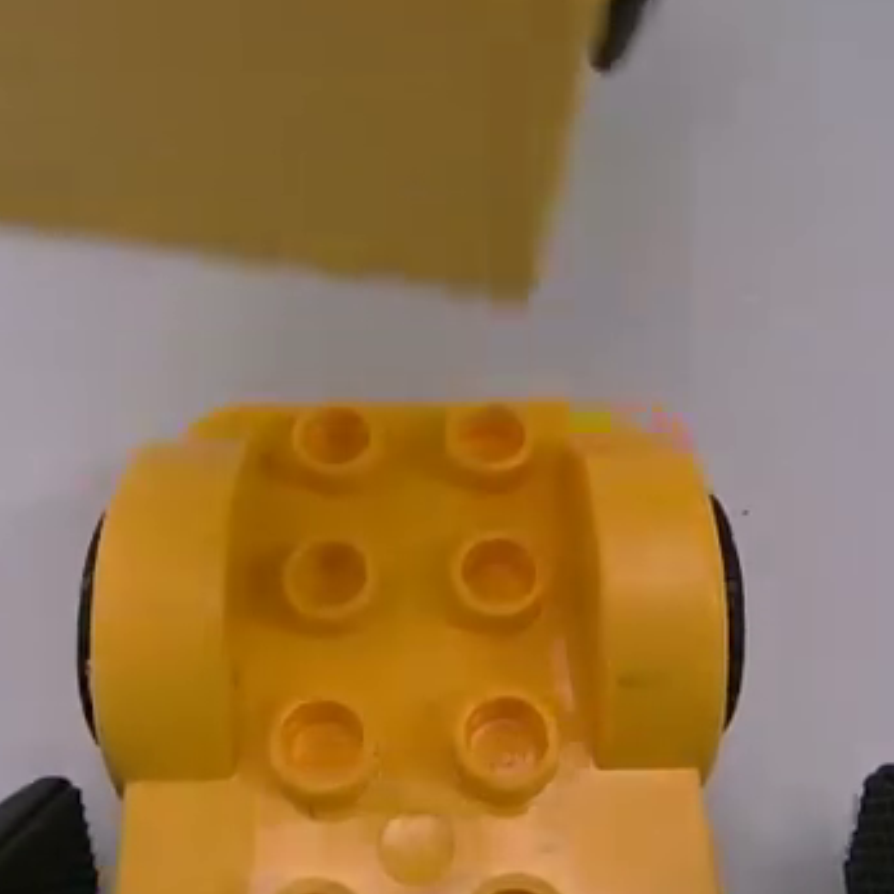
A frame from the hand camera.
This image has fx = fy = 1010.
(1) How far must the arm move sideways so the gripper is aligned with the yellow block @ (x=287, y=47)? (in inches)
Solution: left by 0.3 inches
